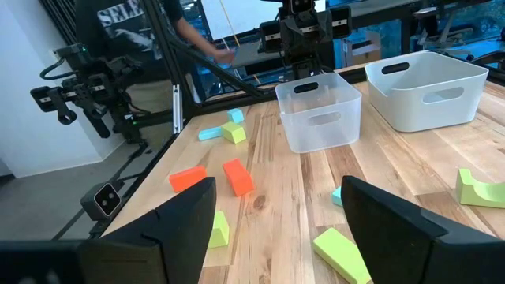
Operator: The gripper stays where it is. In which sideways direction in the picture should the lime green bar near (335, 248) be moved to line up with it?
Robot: left
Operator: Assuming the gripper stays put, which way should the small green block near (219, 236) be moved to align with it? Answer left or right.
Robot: right
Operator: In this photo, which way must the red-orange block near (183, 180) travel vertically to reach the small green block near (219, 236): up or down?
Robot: down
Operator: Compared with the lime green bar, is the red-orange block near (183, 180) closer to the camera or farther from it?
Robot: farther
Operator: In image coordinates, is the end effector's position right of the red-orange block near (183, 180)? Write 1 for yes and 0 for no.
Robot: 1
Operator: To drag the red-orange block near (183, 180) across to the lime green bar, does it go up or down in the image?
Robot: down
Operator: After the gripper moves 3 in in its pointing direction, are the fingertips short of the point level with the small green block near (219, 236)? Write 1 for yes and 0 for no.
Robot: 1
